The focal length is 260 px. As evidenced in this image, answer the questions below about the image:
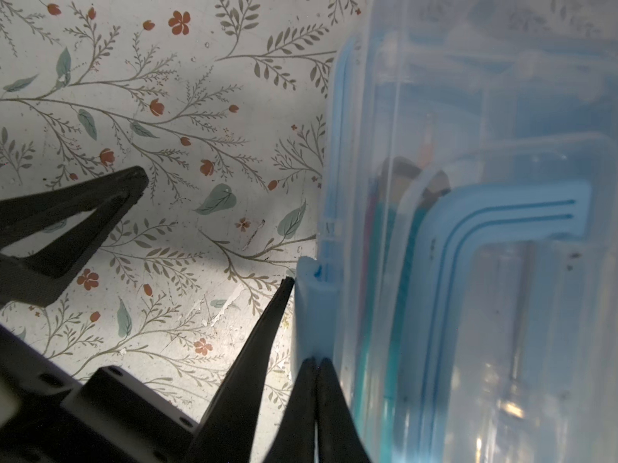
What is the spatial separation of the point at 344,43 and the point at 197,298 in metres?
0.22

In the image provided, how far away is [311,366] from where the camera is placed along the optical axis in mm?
88

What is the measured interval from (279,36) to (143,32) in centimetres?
10.1

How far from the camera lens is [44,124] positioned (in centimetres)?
20.5

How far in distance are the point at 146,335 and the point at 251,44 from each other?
0.23 meters

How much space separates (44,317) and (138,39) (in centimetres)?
22.2

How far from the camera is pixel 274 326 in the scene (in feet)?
0.38

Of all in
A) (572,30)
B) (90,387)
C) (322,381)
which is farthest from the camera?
(572,30)

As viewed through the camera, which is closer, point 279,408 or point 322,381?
point 322,381

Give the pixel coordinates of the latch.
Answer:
(317, 317)

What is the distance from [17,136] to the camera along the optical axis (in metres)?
0.21

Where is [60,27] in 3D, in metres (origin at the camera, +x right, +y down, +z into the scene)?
(-0.184, -0.143, 0.197)

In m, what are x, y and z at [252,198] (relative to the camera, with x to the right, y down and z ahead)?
(-0.045, -0.025, 0.206)

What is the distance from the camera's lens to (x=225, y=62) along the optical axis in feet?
0.64

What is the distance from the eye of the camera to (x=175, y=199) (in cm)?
20.8

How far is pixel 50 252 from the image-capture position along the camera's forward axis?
13.5 centimetres

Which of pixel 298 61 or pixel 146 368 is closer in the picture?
pixel 298 61

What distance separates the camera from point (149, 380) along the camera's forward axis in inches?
8.88
